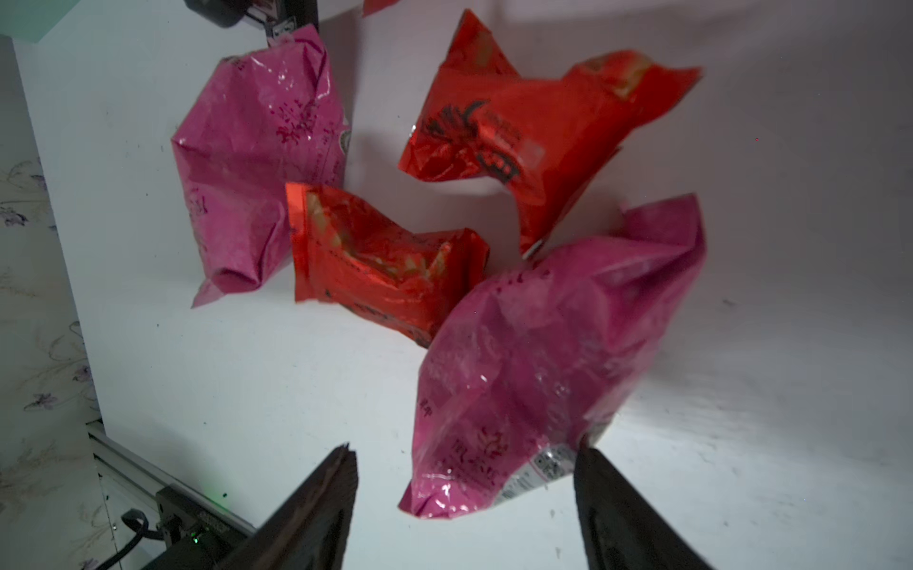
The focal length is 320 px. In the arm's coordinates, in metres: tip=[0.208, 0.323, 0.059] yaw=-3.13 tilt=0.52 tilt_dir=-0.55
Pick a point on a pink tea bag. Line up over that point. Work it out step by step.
Pink tea bag: pixel (261, 133)
Spot straight below the gripper: (512, 383)
Offset right in the picture ≈ -0.106 m
Offset up in the picture ≈ 0.100 m
Picture right, in the arm's axes = (cos(yaw), sin(yaw)) = (cos(-3.13), sin(-3.13)) = (-1.000, -0.012)
Picture up, in the arm's axes = (-sin(yaw), cos(yaw)) = (0.012, -1.000)
Move = offset right · picture right + offset up · picture up = -0.106 · (-1.000, -0.012) + 0.100 · (0.012, -1.000) = (0.107, -0.099) m
Target = tip + move = (0.208, 0.323) + (0.107, -0.099) = (0.315, 0.224) m
Length of the move = √(0.107² + (-0.099)²) = 0.146 m
Lined up before moving (within 0.02 m)? 0.146 ≥ 0.02, so no
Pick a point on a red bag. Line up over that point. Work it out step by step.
Red bag: pixel (537, 133)
Spot straight below the gripper: (512, 383)
Offset right in the picture ≈ 0.015 m
Offset up in the picture ≈ 0.089 m
Picture right, in the arm's axes = (cos(yaw), sin(yaw)) = (cos(-3.13), sin(-3.13)) = (-1.000, -0.012)
Picture up, in the arm's axes = (-sin(yaw), cos(yaw)) = (0.012, -1.000)
Move = offset right · picture right + offset up · picture up = 0.015 · (-1.000, -0.012) + 0.089 · (0.012, -1.000) = (-0.014, -0.089) m
Target = tip + move = (0.208, 0.323) + (-0.014, -0.089) = (0.194, 0.234) m
Length of the move = √((-0.014)² + (-0.089)²) = 0.090 m
Lined up before moving (within 0.02 m)? 0.090 ≥ 0.02, so no
